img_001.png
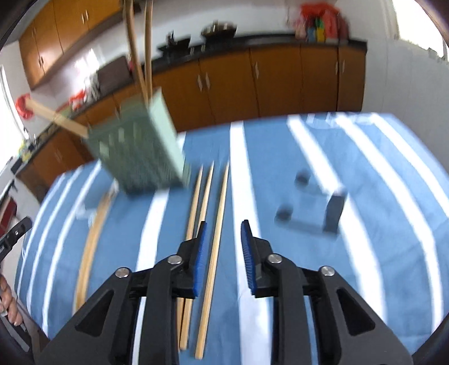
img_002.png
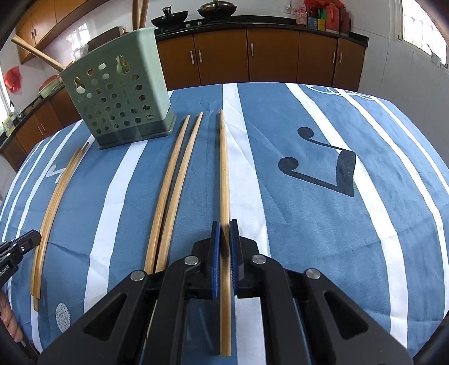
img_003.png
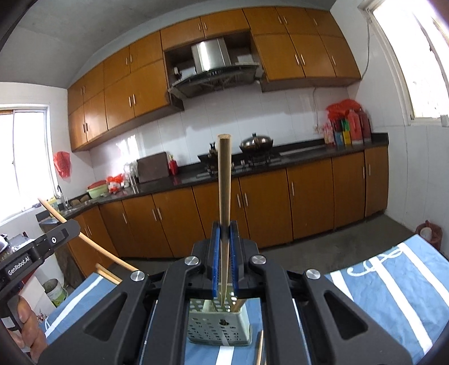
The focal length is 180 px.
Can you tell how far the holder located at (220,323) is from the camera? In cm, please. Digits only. 21.2
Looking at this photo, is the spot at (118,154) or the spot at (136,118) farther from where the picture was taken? spot at (118,154)
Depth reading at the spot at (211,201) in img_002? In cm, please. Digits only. 15.0
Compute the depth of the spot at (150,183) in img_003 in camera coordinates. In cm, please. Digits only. 179.9
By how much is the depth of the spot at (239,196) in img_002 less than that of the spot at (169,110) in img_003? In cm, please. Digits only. 150.0
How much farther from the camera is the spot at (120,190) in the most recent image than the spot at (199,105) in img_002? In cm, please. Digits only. 161.1
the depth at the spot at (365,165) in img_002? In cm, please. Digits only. 16.0
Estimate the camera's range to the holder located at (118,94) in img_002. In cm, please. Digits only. 16.5
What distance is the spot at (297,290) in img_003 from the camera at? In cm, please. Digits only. 6.3
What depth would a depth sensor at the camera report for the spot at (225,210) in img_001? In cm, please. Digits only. 23.6
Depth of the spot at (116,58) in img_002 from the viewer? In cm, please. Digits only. 12.7
